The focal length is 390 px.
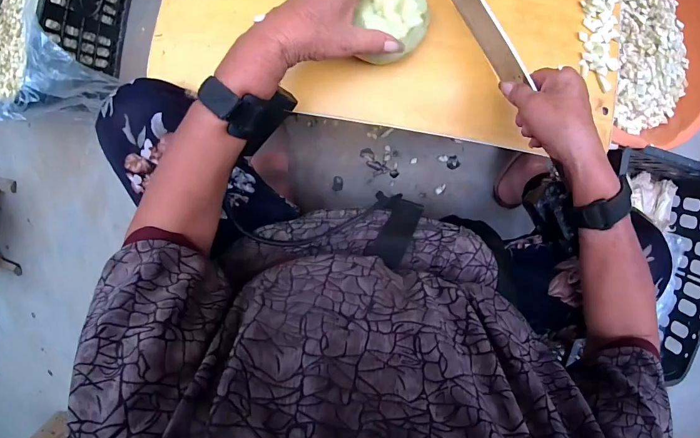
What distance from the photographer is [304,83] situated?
0.416m

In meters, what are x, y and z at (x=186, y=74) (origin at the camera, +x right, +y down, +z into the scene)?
(-0.199, -0.167, 0.408)

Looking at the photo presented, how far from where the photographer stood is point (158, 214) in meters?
0.275

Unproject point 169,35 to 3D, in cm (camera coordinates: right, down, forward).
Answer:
(-23.0, -21.9, 40.1)

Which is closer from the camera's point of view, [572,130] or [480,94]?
[572,130]

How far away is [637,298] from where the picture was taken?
0.902 ft

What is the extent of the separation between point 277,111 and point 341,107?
0.103m

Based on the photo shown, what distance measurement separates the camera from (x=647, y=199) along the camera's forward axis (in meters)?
0.653

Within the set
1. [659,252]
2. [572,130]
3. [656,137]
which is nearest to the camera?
[572,130]

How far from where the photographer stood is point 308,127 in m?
0.718

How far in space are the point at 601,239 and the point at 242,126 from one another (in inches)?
12.36

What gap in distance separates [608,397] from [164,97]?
49.5 centimetres

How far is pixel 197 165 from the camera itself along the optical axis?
10.93 inches

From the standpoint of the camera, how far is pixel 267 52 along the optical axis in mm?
272

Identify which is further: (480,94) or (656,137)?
(656,137)

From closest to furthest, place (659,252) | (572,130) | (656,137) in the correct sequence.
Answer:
1. (572,130)
2. (659,252)
3. (656,137)

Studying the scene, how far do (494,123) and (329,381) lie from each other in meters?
0.340

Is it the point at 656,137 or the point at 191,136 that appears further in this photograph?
the point at 656,137

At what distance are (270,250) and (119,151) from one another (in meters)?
0.187

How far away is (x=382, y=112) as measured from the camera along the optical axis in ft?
1.369

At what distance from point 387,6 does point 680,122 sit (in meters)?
0.678

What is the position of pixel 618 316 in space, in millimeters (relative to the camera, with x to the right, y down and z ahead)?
(239, 95, 279)

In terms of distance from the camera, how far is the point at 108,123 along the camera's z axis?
1.075ft
